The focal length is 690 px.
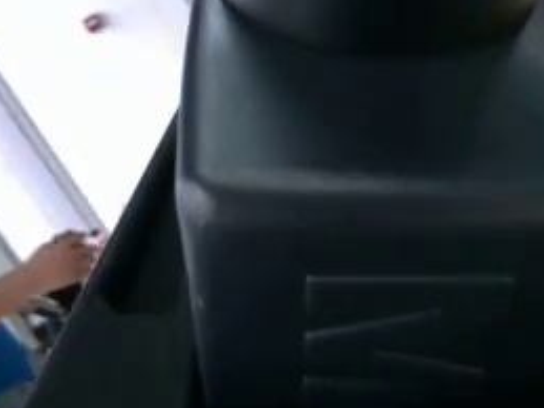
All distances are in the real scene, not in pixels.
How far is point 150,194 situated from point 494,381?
48mm

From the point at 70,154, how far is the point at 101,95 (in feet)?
0.939

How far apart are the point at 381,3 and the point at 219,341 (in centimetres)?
3.4

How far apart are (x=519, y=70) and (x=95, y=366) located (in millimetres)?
53

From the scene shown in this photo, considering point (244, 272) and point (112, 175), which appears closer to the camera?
point (244, 272)

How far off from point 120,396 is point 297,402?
18mm

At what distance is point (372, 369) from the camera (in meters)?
0.067

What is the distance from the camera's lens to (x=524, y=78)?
0.201ft

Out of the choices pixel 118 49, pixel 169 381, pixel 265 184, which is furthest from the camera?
pixel 118 49

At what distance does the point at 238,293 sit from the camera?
61 mm

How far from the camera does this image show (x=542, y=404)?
0.234 feet

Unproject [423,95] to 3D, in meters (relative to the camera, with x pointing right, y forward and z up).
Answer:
(0.013, 0.060, 0.009)

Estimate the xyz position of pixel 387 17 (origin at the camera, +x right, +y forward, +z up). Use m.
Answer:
(0.010, 0.060, 0.016)

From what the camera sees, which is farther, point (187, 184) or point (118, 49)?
point (118, 49)

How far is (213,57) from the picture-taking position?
0.207 ft

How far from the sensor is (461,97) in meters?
0.060

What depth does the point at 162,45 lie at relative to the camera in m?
2.999

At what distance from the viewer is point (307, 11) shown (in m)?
0.062

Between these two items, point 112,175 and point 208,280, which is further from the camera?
point 112,175

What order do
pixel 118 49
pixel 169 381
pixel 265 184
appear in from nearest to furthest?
pixel 265 184 → pixel 169 381 → pixel 118 49

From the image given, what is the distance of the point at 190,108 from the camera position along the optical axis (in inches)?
2.38

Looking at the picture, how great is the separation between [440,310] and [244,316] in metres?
0.017

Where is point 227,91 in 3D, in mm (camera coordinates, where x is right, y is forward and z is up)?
(-4, 60, 10)
